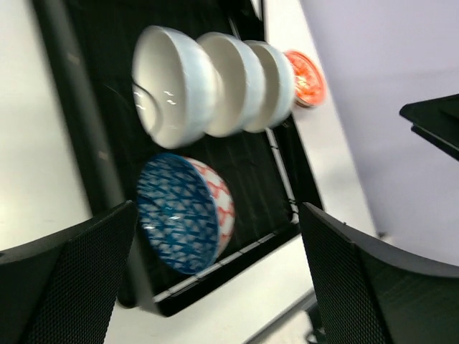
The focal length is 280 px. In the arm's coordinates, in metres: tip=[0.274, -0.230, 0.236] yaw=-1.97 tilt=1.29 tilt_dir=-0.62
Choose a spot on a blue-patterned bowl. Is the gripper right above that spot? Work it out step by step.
Blue-patterned bowl: pixel (177, 209)
Spot straight below the gripper: (102, 239)
Error right in the image ≈ 0.060 m
Error up in the image ≈ 0.034 m
Image right, in the arm's axes = (cos(yaw), sin(yaw)) = (cos(-1.97), sin(-1.97)) = (-0.389, -0.921)
Image up, in the arm's axes = (-sin(yaw), cos(yaw)) = (0.921, -0.389)
Move = error right × image right + error up × image up = 0.060 × (-0.389, -0.921) + 0.034 × (0.921, -0.389) = (0.008, -0.068) m
Target = tip + move = (0.274, -0.230) + (0.008, -0.068) = (0.282, -0.298) m
Distance to move = √(0.008² + (-0.068)²) = 0.068 m
Lined up (within 0.02 m)? 0.068 ≥ 0.02, so no
